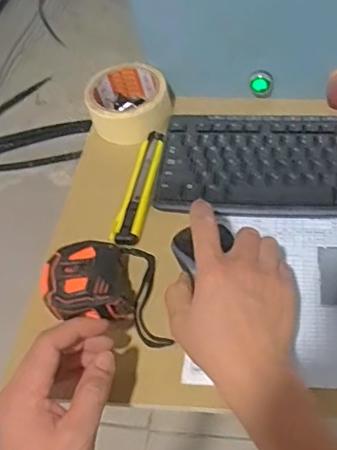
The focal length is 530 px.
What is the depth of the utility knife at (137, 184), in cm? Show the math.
Edges: (159, 133), (121, 244)
Actual span parallel to the image plane ≈ 13.1 cm
Span in the image = √((159 − 121)² + (244 − 133)²) = 117 px
Distance from the camera = focal length × actual span ÷ span in the image = 530 × 13.1 ÷ 117 = 59.3 cm
